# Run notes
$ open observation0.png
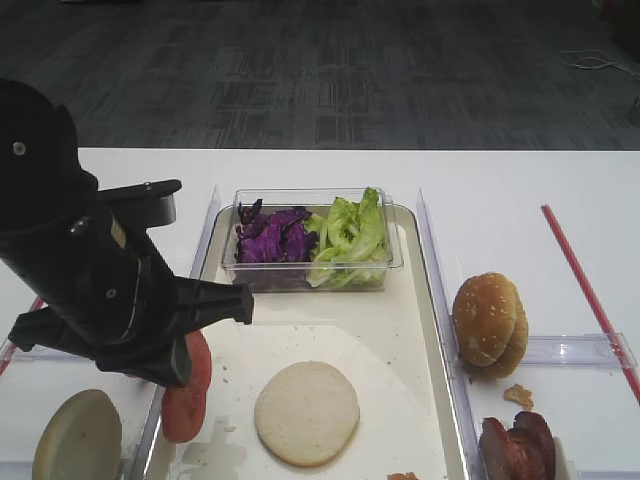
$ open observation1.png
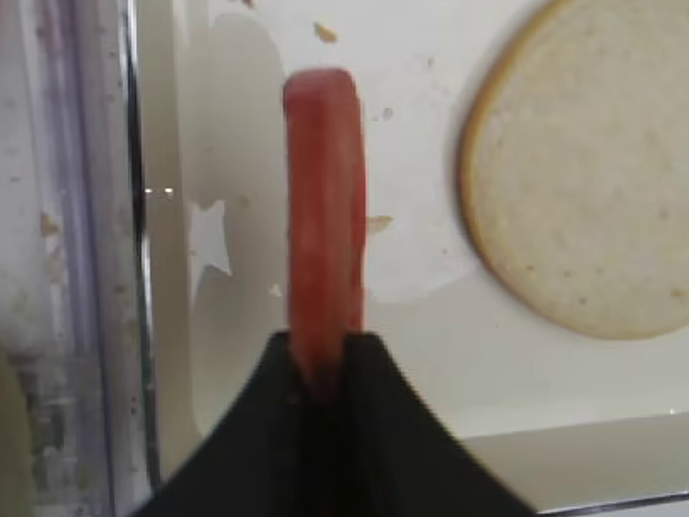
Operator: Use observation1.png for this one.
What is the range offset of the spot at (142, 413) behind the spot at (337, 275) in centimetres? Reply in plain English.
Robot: Depth difference is 7.8 cm.
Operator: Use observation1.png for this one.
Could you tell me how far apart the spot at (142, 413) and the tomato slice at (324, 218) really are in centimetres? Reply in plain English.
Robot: Roughly 9.9 cm in a straight line.
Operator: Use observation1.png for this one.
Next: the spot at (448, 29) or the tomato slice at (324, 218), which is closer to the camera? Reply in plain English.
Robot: The tomato slice at (324, 218) is closer to the camera.
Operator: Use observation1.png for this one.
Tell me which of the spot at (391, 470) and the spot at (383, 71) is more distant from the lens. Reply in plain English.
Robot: Probably the spot at (383, 71).
